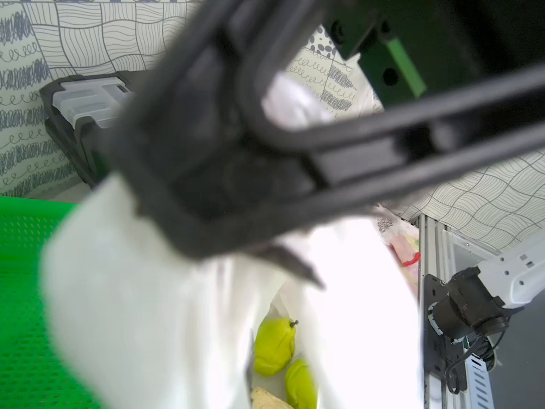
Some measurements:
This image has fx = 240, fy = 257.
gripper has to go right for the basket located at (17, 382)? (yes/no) No
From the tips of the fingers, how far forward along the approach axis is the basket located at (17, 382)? Looks like 9.3cm.
